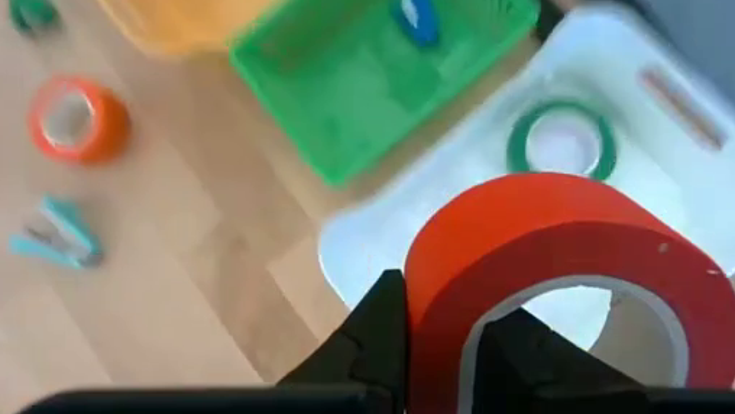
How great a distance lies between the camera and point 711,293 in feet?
0.267

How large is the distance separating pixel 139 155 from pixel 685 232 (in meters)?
0.369

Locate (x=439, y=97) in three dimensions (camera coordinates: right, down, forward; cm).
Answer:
(3.9, -5.9, 25.4)

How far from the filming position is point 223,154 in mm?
339

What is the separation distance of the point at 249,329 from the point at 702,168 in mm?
290

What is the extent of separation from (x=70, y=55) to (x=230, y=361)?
26.6 cm

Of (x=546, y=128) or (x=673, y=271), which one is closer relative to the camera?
(x=673, y=271)

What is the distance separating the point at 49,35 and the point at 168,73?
0.111m

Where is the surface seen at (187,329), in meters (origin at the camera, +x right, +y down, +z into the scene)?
(-0.126, 0.086, 0.332)

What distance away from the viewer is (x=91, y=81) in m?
0.340

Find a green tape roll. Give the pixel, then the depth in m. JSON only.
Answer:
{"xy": [562, 138], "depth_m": 0.268}

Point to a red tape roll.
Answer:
(573,294)

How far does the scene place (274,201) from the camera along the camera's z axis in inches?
12.93

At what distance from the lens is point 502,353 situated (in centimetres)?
6.9

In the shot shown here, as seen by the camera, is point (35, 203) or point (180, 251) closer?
point (180, 251)

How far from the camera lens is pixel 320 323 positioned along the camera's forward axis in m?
0.314

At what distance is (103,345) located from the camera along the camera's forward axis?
344 millimetres

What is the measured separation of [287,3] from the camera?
0.931 feet

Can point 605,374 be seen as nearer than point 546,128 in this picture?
Yes
